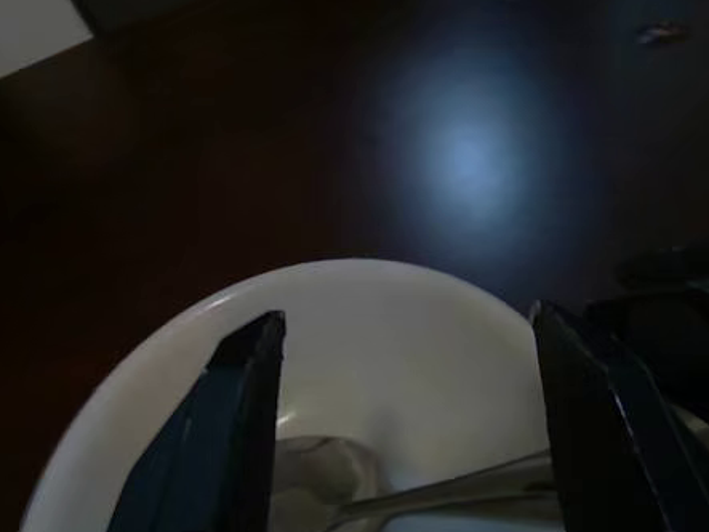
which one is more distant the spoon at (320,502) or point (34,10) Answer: point (34,10)
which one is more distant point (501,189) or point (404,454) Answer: point (501,189)
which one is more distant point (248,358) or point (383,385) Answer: point (383,385)
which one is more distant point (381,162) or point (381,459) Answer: point (381,162)
